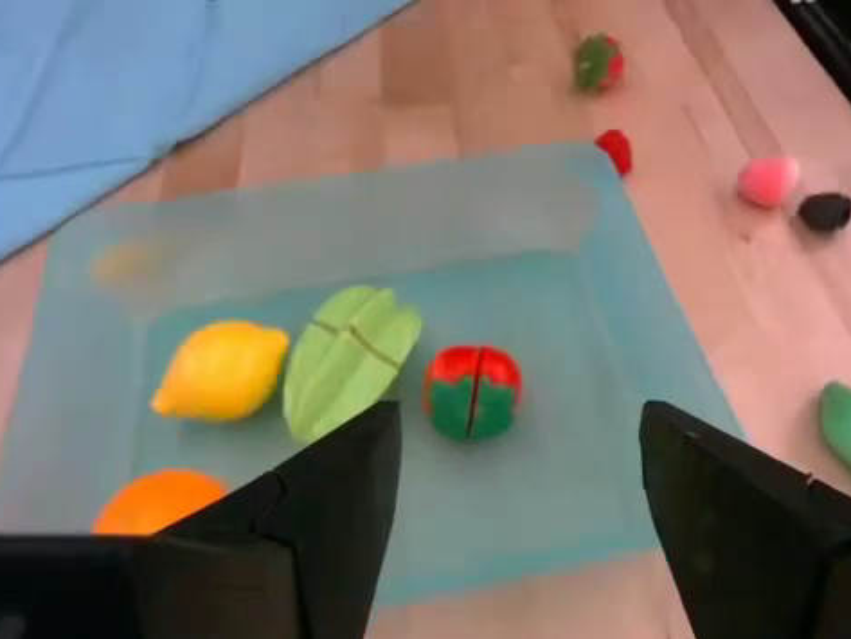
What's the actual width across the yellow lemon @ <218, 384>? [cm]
4.5 centimeters.
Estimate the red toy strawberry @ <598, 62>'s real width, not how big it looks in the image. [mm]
33 millimeters.
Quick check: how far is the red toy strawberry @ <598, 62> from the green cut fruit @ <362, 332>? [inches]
10.4 inches.
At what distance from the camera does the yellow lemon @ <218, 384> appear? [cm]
24.9 centimeters.
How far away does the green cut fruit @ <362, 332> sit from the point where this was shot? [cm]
25.5 centimeters.
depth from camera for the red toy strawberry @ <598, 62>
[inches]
15.5 inches.
